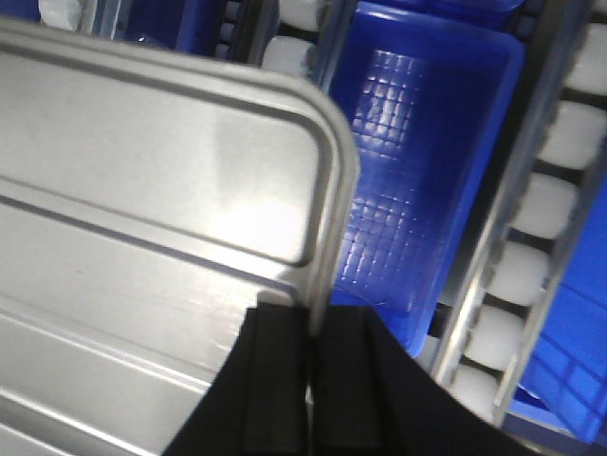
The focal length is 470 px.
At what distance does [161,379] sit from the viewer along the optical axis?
0.146 m

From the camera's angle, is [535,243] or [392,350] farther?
[535,243]

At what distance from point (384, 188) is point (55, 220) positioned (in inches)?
25.24

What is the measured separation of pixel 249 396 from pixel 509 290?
22.9cm

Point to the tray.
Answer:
[141, 191]

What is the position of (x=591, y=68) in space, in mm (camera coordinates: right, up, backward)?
(147, 73, -242)

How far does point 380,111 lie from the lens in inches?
29.13

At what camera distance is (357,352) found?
0.096 meters

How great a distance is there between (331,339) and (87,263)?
8.5cm

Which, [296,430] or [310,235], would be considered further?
[310,235]

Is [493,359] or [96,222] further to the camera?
[493,359]

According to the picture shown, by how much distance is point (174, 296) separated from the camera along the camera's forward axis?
0.138 m

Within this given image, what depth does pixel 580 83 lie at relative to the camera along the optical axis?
251 mm

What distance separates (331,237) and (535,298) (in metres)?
0.206

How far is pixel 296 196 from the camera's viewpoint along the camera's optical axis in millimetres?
123

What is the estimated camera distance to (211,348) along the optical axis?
0.139 metres

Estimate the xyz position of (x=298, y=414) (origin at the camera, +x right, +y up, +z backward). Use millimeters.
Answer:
(-1, -34, -80)

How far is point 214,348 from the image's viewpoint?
0.139 m
